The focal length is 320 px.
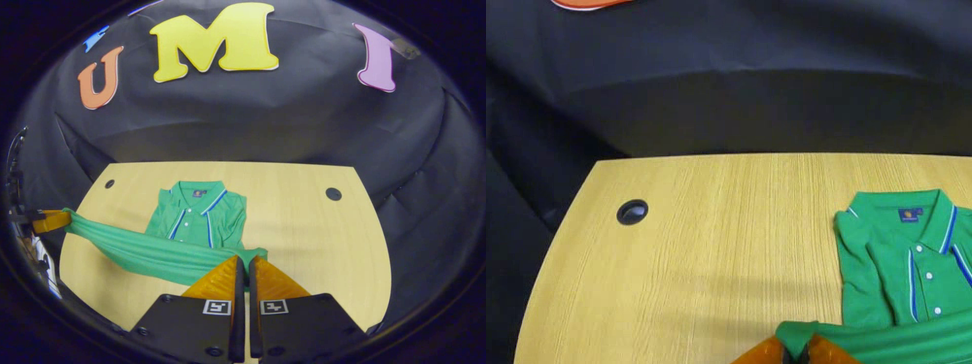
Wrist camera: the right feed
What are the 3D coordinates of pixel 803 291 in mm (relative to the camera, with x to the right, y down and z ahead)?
(88, 151, 349)

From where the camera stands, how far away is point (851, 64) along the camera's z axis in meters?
0.381

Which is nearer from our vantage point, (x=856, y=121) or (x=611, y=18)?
(x=611, y=18)

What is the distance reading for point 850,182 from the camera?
48.5cm

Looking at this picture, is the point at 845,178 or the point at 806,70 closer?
the point at 806,70

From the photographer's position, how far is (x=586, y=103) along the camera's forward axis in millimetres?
466

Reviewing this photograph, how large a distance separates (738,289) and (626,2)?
18.58 inches

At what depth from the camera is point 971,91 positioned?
0.359 meters

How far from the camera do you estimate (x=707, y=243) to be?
1.416ft

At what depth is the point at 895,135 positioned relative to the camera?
0.452 meters

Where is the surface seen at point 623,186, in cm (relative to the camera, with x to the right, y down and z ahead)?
(-19.7, 0.6, 55.6)

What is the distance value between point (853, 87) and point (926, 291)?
1.094 ft

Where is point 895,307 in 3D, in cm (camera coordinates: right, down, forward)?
(18.8, 16.6, 29.3)

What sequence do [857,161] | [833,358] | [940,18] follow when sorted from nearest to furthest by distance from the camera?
1. [833,358]
2. [940,18]
3. [857,161]

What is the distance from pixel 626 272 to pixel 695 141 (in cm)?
25.5

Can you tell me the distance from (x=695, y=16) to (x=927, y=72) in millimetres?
339

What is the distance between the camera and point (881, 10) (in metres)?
0.316

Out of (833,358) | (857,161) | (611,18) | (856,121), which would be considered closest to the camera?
(833,358)

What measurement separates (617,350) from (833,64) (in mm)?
509

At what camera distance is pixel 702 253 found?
42.1 cm

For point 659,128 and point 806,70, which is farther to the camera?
point 659,128

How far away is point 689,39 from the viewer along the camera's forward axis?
0.390m
